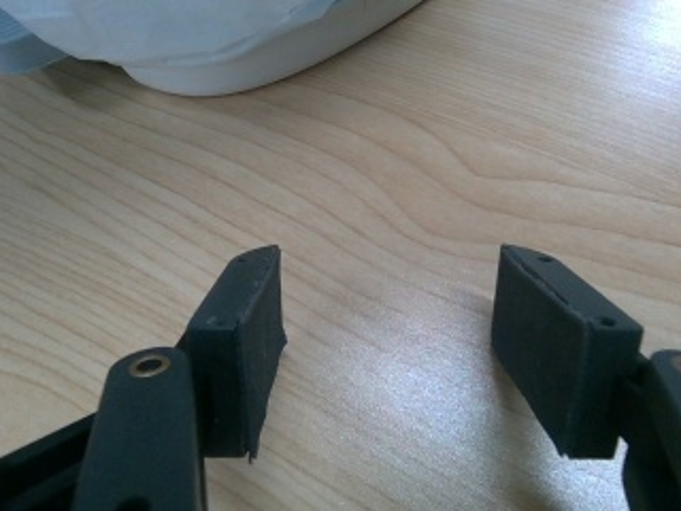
What's the depth of the spot at x=677, y=231 in this frame (m)? Leave out the unit. 0.12
Does the spot at x=124, y=124 appear closer to the camera than the spot at x=335, y=443 in this picture? No.
Tell me the distance from the camera to the spot at x=226, y=218. Use m. Leave out the unit. 0.13
how far away is the spot at x=50, y=128 from the camera in this shot
Use m. Leave out the unit. 0.16
Is the spot at x=252, y=182 set back farther from the camera than the spot at x=371, y=324? Yes.
